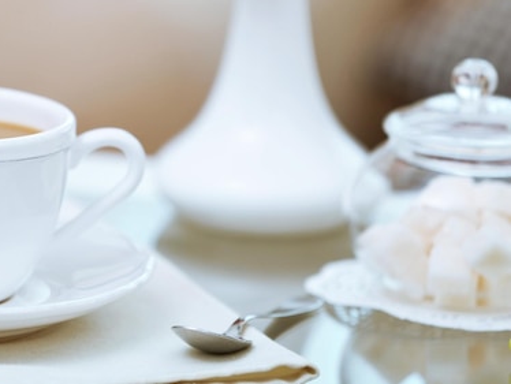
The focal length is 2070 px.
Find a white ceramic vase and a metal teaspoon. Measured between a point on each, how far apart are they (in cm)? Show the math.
White ceramic vase: pixel (263, 118), depth ~ 90.9 cm
Metal teaspoon: pixel (241, 324), depth ~ 73.0 cm
Offset in the image plane ~ 7.5 cm
Depth offset = 90.9 - 73.0 = 17.9 cm
Total distance = sqrt(offset in the image plane**2 + depth offset**2) = sqrt(7.5**2 + 17.9**2) = 19.4 cm
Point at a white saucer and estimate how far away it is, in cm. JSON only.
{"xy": [22, 313], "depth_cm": 69.4}
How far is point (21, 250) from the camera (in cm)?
72.8
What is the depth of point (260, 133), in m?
0.907
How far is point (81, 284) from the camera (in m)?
0.755
